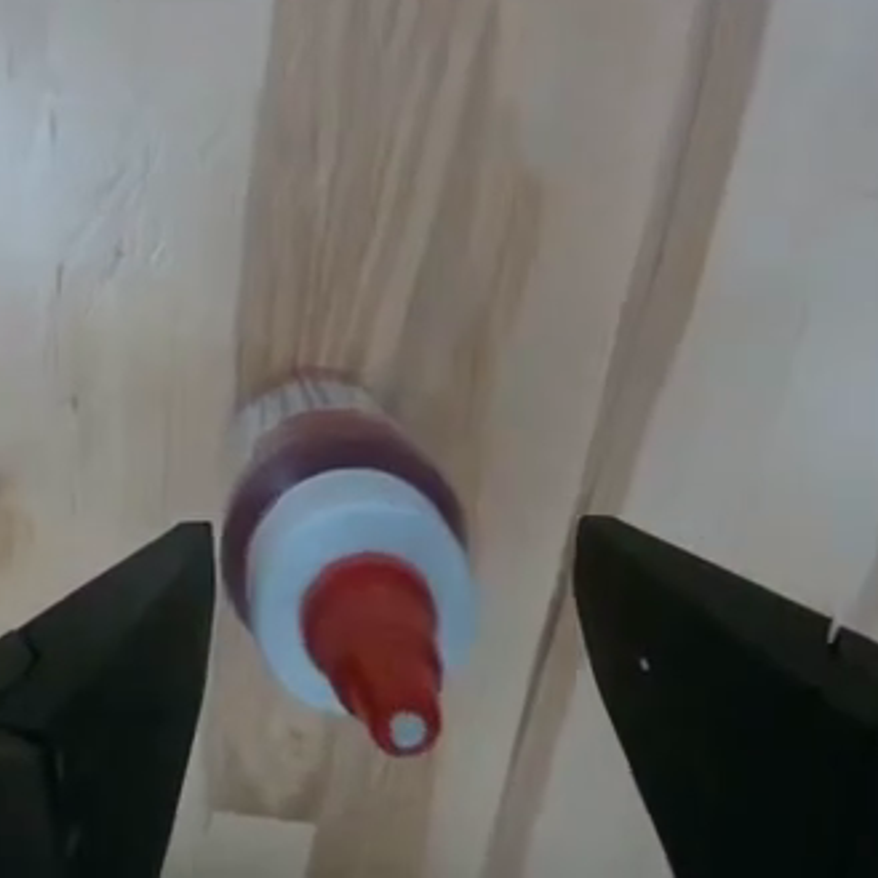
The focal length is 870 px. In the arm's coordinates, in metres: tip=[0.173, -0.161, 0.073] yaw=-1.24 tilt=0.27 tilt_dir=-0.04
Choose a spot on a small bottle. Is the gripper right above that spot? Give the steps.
Small bottle: pixel (342, 545)
Spot straight below the gripper: (405, 556)
Error right in the picture ≈ -0.009 m
Error up in the picture ≈ 0.003 m
Picture right, in the arm's axes = (cos(yaw), sin(yaw)) = (cos(-1.24), sin(-1.24)) = (0.325, -0.946)
Picture up, in the arm's axes = (-sin(yaw), cos(yaw)) = (0.946, 0.325)
Move = error right × picture right + error up × picture up = -0.009 × (0.325, -0.946) + 0.003 × (0.946, 0.325) = (0.000, 0.009) m
New position = tip + move = (0.173, -0.161) + (0.000, 0.009) = (0.173, -0.152) m
Length of the move = √(0.000² + 0.009²) = 0.009 m
Lined up (within 0.02 m)? 0.009 < 0.02, so yes
